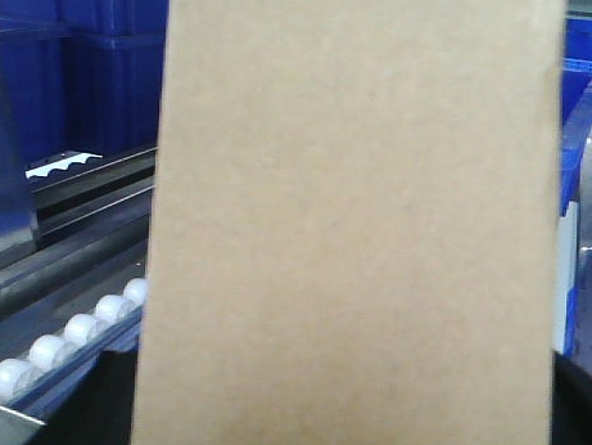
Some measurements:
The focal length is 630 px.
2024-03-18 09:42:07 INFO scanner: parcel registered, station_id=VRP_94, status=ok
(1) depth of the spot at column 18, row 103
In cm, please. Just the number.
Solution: 82.1
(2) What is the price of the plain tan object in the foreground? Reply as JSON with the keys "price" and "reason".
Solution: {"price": null, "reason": "The photo can't show what the object costs, so I can't tell."}
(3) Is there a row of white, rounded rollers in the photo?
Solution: Yes, a row of white, rounded rollers is visible on the left.
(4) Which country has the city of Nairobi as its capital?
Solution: Nairobi is the capital of Kenya.
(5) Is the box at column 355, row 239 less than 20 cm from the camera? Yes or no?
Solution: yes
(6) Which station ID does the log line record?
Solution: The log line records the station ID VRP_94.
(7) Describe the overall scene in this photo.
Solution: A plain tan surface, like cardboard, fills most of the view right in front of the camera. Behind it are dark metal rails and a line of white rollers on the left, with blue containers in the background. Dark, blurry shapes show at the lower edges on both sides.
